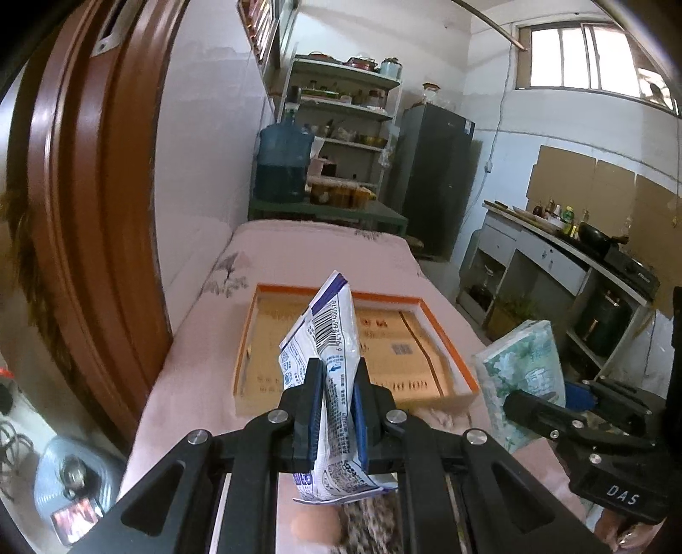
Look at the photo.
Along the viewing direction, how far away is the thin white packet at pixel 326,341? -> It's about 0.12 m away.
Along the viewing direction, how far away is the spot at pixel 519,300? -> It's about 1.34 m away.
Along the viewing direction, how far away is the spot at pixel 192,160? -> It's about 0.32 m away.
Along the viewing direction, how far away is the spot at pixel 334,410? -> It's about 0.11 m away.
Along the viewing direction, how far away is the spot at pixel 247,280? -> It's about 0.49 m away.
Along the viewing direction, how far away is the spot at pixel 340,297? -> It's about 0.13 m away.
